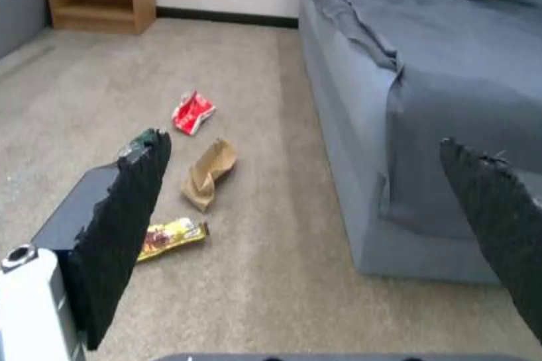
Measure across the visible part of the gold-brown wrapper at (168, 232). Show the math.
Actual size ≈ 5.3 cm
Edges: (165, 223), (174, 247)
Size in the image = sqrt((174 - 165)^2 + (247 - 223)^2) = 26 px
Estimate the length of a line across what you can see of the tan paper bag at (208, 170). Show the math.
Actual size ≈ 16.0 cm
Edges: (190, 201), (226, 142)
Size in the image = sqrt((226 - 190)^2 + (201 - 142)^2) = 69 px
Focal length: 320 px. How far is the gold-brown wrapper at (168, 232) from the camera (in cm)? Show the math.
Depth = focal length * actual size / size in the image = 320 * 5.3 / 26 = 65.2 cm
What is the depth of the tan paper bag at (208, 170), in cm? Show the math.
Depth = focal length * actual size / size in the image = 320 * 16.0 / 69 = 74.2 cm
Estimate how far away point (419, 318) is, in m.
0.552
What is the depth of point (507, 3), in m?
1.003
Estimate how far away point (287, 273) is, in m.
0.601
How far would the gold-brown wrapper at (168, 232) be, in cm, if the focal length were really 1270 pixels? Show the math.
Depth = focal length * actual size / size in the image = 1270 * 5.3 / 26 = 258.9 cm
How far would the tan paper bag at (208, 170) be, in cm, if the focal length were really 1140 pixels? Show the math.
Depth = focal length * actual size / size in the image = 1140 * 16.0 / 69 = 264.3 cm
